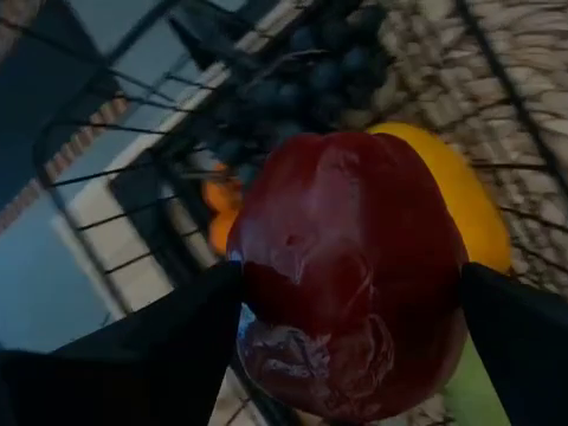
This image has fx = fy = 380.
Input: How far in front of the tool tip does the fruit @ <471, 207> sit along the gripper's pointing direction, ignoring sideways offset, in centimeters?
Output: 10.6 cm
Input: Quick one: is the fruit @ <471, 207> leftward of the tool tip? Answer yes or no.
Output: No
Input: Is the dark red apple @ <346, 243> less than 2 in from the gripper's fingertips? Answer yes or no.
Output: Yes
